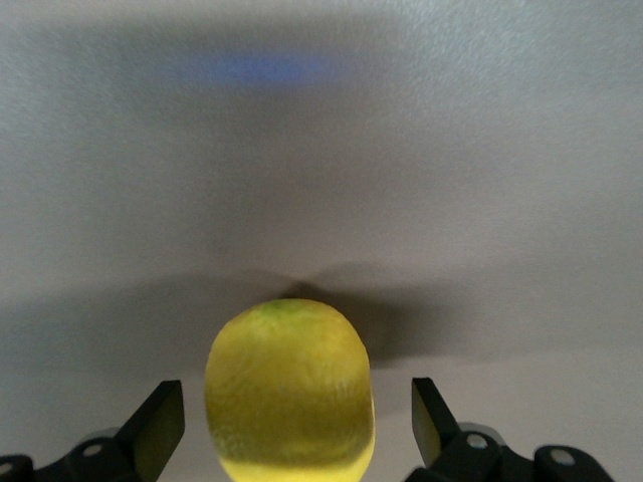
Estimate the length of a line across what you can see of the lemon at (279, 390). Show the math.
Real size ~ 5.9 cm
Endpoints: (205, 390), (371, 390)
Size in pixels = 371 - 205 = 166 px
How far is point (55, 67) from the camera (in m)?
0.128
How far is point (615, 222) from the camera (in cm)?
14.4
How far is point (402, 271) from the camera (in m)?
0.156
